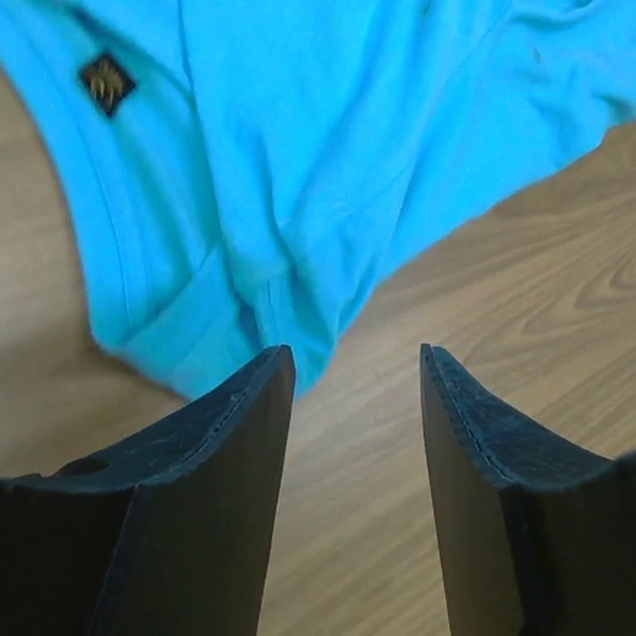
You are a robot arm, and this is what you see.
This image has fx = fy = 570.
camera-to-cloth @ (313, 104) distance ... 235 mm.
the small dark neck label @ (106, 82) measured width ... 15 mm.
